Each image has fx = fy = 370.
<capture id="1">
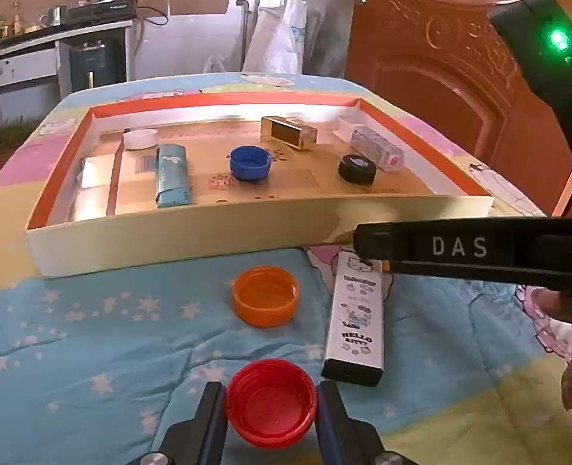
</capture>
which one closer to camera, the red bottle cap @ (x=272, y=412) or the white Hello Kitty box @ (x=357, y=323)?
The red bottle cap, it seems.
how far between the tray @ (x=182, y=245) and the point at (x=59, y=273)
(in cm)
7.1 cm
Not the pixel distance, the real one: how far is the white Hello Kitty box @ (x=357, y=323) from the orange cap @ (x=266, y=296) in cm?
It's about 4.4 cm.
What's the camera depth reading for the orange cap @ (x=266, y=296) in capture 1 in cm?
17.0 cm or so.
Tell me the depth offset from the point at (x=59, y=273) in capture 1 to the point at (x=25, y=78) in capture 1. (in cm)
The point at (x=25, y=78) in capture 1 sits 107.2 cm further back.
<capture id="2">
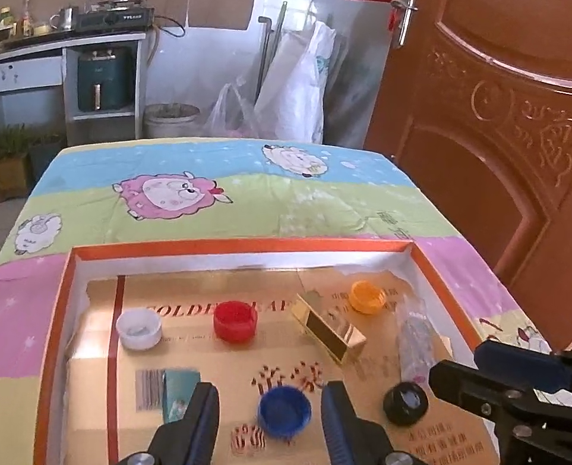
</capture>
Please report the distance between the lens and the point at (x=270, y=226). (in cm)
I'd say 36.8 cm.
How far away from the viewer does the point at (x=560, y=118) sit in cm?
Roughly 48.6 cm.
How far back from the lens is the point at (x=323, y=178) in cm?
It's about 49.3 cm away.
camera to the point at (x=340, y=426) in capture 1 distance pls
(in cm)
I'd estimate 8.4 cm.
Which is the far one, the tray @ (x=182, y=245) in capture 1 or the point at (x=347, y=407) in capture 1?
The tray @ (x=182, y=245) in capture 1 is the more distant one.
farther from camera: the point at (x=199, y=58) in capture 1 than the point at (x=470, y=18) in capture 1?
yes
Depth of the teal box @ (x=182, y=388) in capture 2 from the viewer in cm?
About 18.5 cm from the camera.
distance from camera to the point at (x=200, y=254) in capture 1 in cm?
Looks like 19.3 cm.
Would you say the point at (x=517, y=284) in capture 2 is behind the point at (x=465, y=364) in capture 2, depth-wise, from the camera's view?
yes
